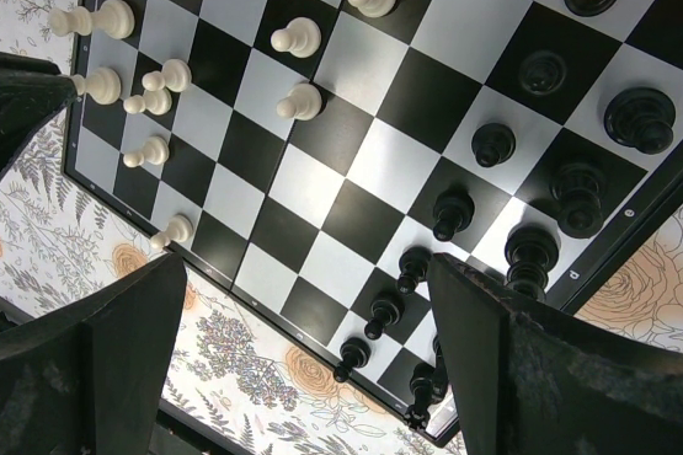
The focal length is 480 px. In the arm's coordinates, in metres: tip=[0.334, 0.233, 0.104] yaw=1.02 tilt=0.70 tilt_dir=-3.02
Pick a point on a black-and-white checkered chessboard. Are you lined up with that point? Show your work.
Black-and-white checkered chessboard: at (305, 210)
Spot straight below the gripper: (386, 195)
Offset right in the image ≈ -0.040 m
Offset up in the image ≈ -0.014 m
Image right, in the arm's axes = (cos(yaw), sin(yaw)) = (cos(1.02), sin(1.02)) = (0.523, 0.852)
Image up, in the arm's axes = (-sin(yaw), cos(yaw)) = (-0.852, 0.523)
Move = offset right · image right + offset up · image up = -0.040 · (0.523, 0.852) + (-0.014) · (-0.852, 0.523) = (-0.009, -0.041) m
New position = tip + move = (0.334, 0.233) + (-0.009, -0.041) = (0.325, 0.192) m
Length of the move = √((-0.009)² + (-0.041)²) = 0.042 m
Lined up (within 0.02 m)? 0.042 ≥ 0.02, so no
